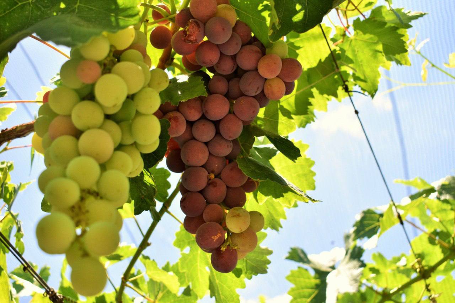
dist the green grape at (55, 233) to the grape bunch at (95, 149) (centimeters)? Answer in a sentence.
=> It comes to 5.9 centimeters.
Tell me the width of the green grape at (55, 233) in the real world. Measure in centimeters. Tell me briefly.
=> Close to 2.3 centimeters.
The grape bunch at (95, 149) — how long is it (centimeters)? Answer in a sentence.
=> I'd say 15.7 centimeters.
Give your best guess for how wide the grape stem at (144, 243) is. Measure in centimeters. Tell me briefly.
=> Around 0.8 centimeters across.
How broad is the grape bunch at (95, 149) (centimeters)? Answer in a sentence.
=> It's about 7.4 centimeters across.
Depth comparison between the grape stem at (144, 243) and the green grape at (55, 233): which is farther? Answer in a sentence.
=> The grape stem is farther.
